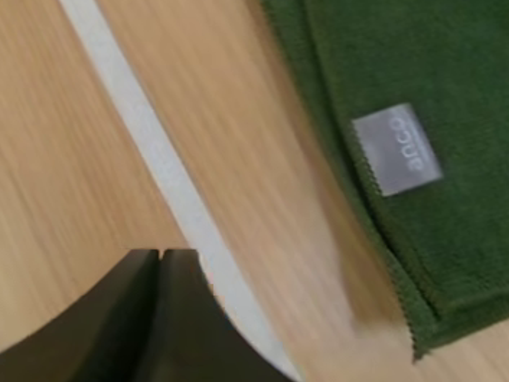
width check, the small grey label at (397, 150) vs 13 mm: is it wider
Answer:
Yes.
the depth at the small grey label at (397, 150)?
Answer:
21.4 cm.
